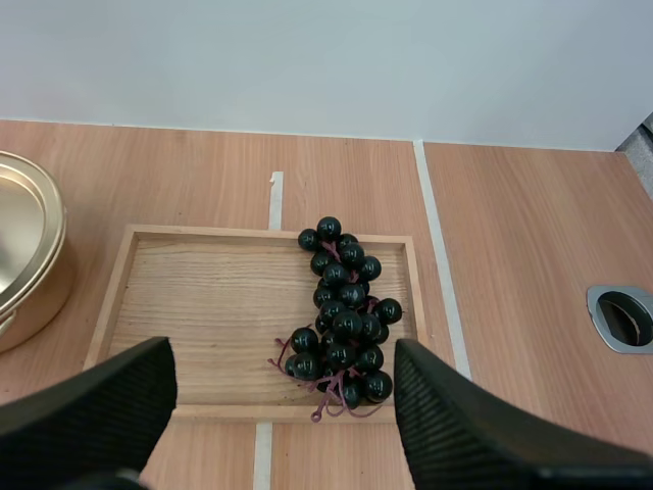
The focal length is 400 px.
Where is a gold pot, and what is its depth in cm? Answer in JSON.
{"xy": [37, 273], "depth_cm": 26.9}
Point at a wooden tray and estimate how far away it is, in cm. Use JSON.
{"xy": [216, 290], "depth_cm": 34.4}
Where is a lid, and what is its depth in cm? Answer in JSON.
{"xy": [33, 216], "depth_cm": 29.5}
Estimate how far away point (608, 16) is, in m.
0.356
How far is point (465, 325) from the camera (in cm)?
35.7
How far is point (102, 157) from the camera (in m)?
0.419
